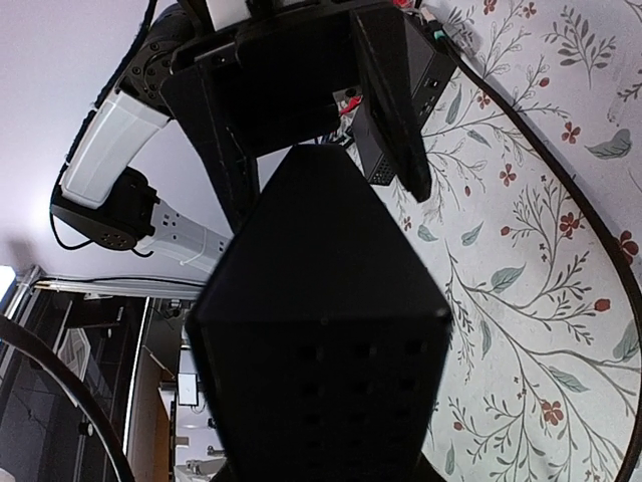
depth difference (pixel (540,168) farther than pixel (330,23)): 47 mm
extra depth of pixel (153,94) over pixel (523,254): 34 mm
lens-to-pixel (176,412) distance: 3454 mm
